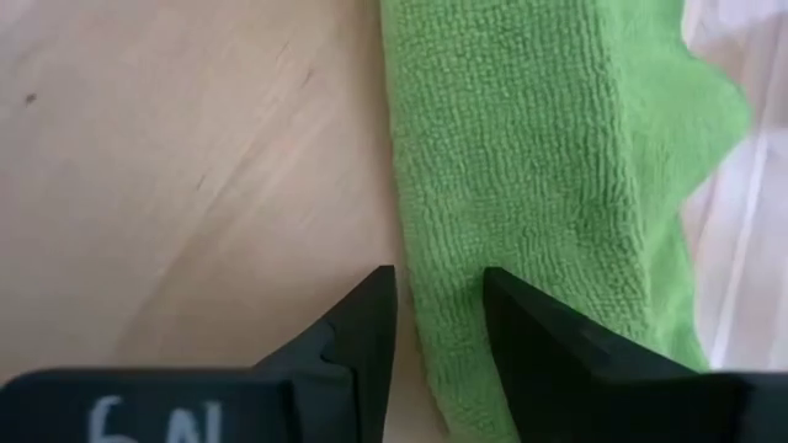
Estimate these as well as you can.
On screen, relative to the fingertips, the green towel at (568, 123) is higher.
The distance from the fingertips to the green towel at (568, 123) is 2 inches.
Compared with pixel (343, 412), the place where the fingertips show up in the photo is higher.
